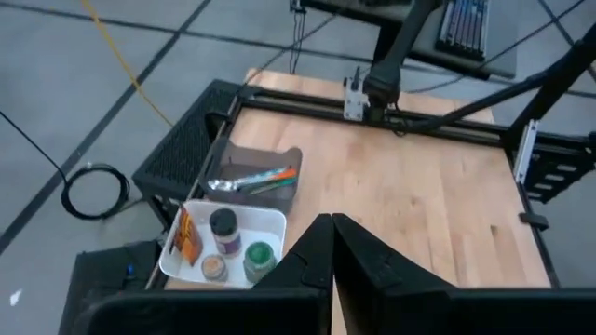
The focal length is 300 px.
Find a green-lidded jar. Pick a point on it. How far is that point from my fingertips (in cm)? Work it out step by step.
Where the fingertips would meet: at (328, 223), depth ≈ 11.0 cm
Green-lidded jar: at (259, 261), depth ≈ 46.3 cm
Ahead = object depth - fingertip depth = 46.3 - 11.0 = 35.3 cm
Right of the fingertips ≈ -7.3 cm
Down from the fingertips ≈ 12.0 cm
Distance = sqrt(ahead^2 + right^2 + down^2) = sqrt(35.3^2 + (-7.3)^2 + 12.0^2) = 38.0 cm
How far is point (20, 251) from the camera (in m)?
1.391
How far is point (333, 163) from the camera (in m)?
0.737
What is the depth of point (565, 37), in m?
2.974
